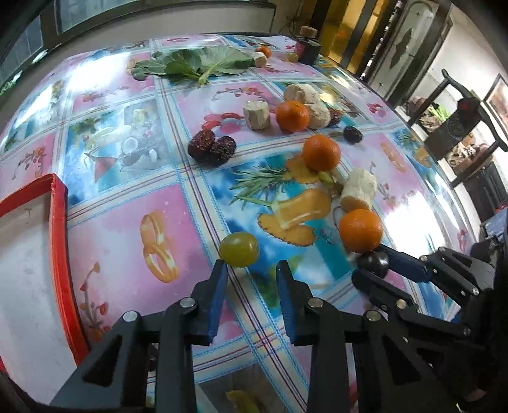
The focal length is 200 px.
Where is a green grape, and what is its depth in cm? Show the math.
Position in the image: (239, 249)
Edges: (219, 249), (259, 249)
Apparent size = 259 - 219 = 40 px
Actual size ~ 2.5 cm
Depth = focal length * actual size / apparent size = 200 * 2.5 / 40 = 12.5 cm
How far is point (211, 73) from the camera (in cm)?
22.5
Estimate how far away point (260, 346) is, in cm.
10.5
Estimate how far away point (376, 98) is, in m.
0.284
